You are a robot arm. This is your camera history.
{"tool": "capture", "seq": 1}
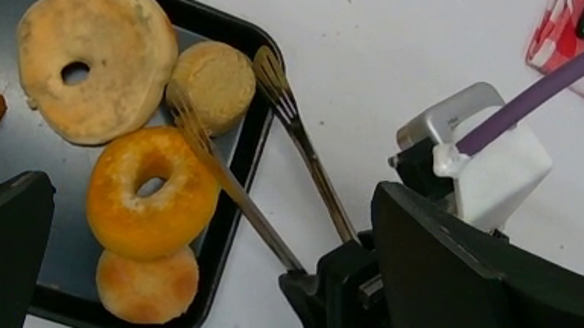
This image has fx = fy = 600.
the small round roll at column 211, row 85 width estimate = 5.8 cm
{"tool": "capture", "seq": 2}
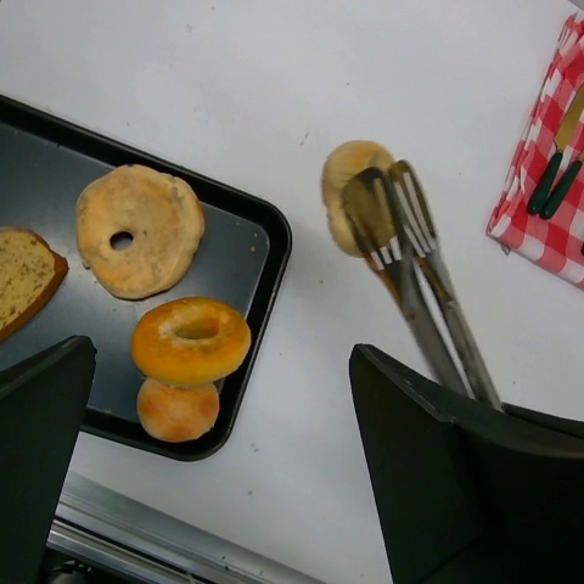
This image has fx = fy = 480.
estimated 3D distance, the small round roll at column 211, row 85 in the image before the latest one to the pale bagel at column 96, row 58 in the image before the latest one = 7.8 cm
